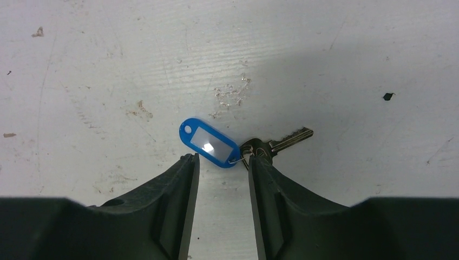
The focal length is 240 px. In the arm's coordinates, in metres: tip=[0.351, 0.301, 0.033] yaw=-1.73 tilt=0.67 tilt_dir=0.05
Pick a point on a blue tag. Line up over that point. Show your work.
Blue tag: at (209, 143)
Going straight down, the gripper lands at: (228, 148)
Gap right in the image ≈ -0.015 m
Gap up in the image ≈ 0.003 m
Image right, in the arm's axes = (cos(yaw), sin(yaw)) = (cos(-1.73), sin(-1.73)) = (-0.159, -0.987)
Image up, in the arm's axes = (-sin(yaw), cos(yaw)) = (0.987, -0.159)
Move = gap right * image right + gap up * image up = -0.015 * (-0.159, -0.987) + 0.003 * (0.987, -0.159) = (0.005, 0.014) m
Goal = tip + move = (0.351, 0.301) + (0.005, 0.014) = (0.356, 0.315) m
Length of the move = sqrt(0.005^2 + 0.014^2) = 0.015 m
Lined up to begin with (within 0.02 m)? 0.015 < 0.02, so yes
